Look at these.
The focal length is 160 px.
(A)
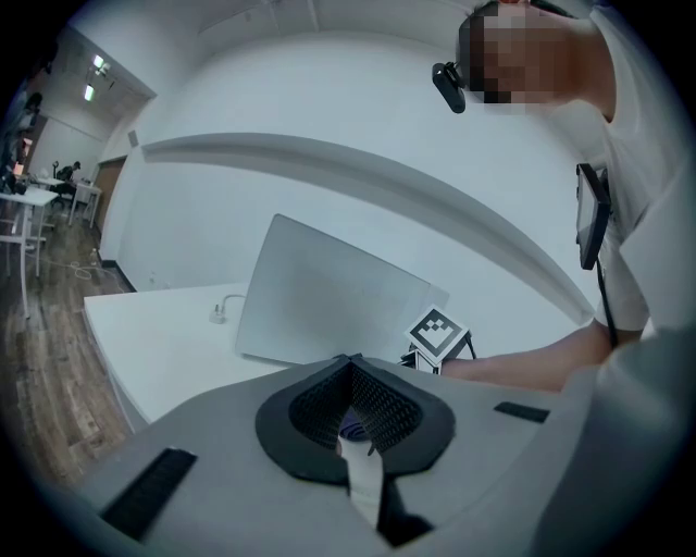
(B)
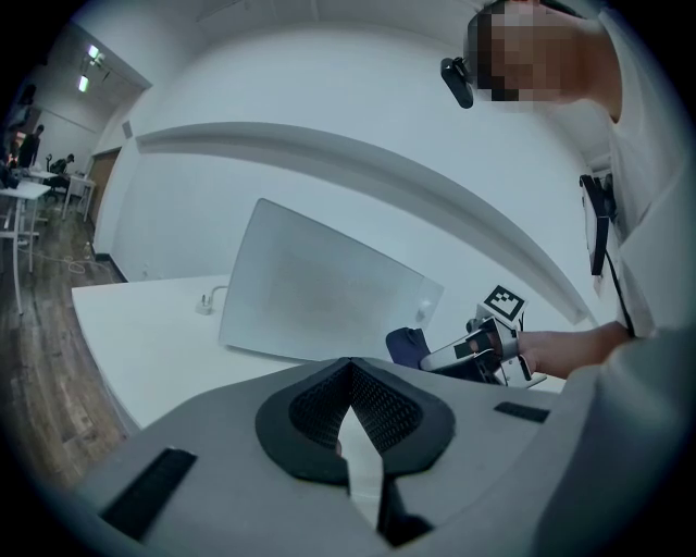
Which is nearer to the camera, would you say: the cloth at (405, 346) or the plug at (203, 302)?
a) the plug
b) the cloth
b)
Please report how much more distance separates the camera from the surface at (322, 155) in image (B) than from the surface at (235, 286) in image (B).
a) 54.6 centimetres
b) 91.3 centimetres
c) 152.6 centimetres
a)
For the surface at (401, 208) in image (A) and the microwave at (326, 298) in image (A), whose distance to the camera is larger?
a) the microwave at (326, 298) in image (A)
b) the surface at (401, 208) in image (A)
b)
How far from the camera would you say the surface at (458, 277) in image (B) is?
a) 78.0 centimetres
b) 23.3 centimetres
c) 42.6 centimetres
a)
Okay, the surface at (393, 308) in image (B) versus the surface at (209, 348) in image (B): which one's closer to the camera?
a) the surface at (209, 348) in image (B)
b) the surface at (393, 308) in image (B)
a)
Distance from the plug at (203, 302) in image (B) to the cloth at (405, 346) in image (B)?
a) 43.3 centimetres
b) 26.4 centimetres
a)
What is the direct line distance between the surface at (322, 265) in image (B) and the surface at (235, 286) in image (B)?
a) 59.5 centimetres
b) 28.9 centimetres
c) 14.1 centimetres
c)
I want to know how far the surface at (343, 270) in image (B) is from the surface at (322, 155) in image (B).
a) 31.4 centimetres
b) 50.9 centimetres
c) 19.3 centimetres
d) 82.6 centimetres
d)
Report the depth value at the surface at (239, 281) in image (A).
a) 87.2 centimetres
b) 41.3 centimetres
a)
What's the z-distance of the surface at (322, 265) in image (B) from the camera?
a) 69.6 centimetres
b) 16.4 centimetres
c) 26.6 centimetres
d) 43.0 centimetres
c)
